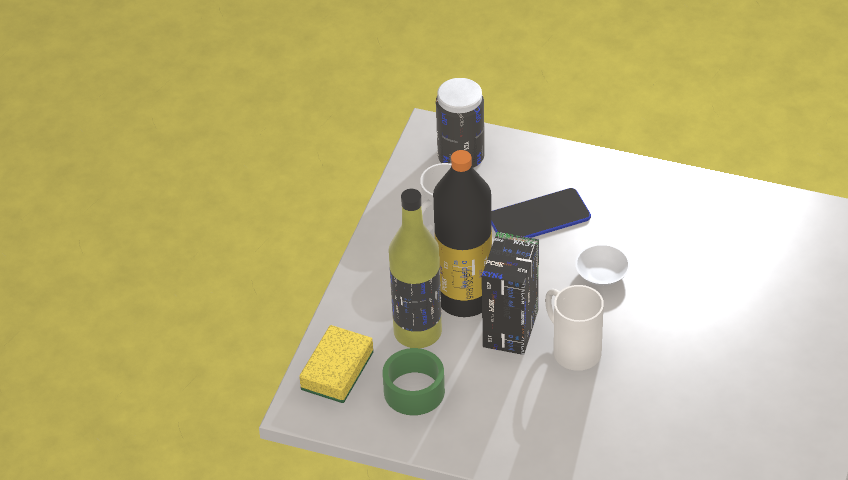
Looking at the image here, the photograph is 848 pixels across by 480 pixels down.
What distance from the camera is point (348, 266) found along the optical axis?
365.5 centimetres

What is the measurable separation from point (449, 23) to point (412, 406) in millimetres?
2032

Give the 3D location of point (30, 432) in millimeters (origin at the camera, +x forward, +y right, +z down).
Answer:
(4509, -782, 382)

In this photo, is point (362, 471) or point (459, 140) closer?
point (459, 140)

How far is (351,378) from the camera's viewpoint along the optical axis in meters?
3.461

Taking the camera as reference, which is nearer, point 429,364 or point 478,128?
point 429,364

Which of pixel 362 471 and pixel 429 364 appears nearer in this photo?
pixel 429 364

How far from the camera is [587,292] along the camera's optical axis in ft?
11.360

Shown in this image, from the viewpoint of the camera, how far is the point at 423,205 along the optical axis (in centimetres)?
362.1

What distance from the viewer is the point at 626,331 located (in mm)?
3543

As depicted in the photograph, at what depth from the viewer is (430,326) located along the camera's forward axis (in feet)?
11.495

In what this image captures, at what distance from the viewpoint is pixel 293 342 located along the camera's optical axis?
4.649 meters

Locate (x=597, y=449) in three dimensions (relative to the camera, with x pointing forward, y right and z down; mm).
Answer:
(3386, 259, 312)

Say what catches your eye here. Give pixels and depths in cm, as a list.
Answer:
- jar [460,120]: 370.5 cm
- phone [541,214]: 371.0 cm

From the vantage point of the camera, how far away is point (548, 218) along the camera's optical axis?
12.151ft

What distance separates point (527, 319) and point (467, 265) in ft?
0.407

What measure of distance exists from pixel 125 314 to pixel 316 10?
101.4 cm

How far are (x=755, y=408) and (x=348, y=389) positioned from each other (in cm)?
61.7
